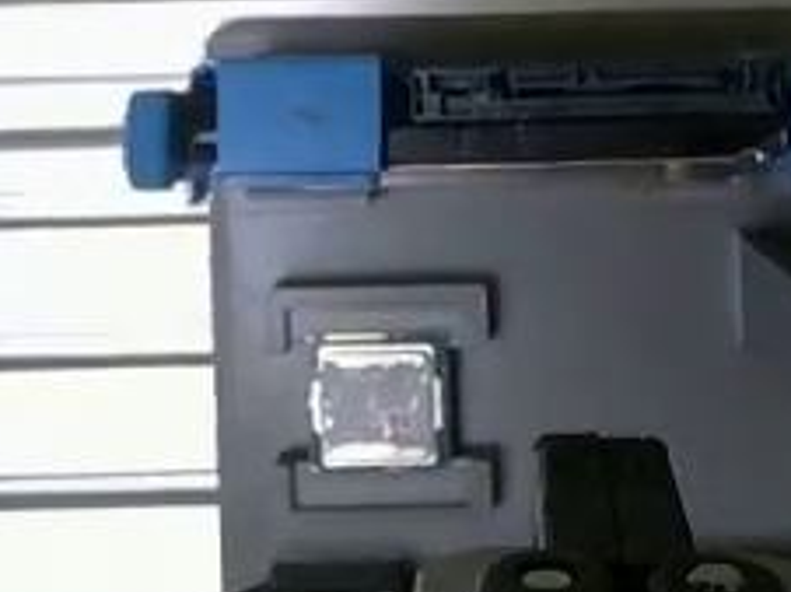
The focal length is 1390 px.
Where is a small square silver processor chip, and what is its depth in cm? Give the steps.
Position in the image: (379, 387)
Endpoints: (313, 404), (442, 404)
Span in pixels = 442 - 313 = 129 px
True span ~ 3.4 cm
Distance from the camera = focal length * true span / span in pixels = 1390 * 3.4 / 129 = 36.6 cm
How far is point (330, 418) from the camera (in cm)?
36.3
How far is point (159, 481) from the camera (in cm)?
38.3
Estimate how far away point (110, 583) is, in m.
0.38
